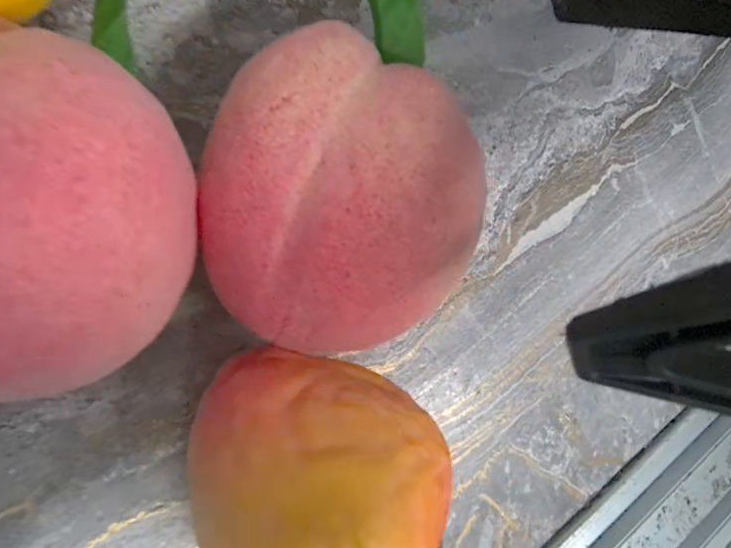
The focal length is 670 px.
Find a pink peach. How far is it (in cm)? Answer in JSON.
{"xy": [340, 183], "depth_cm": 14.5}
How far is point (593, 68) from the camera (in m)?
0.256
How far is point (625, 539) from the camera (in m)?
0.267
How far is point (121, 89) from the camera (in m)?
0.133
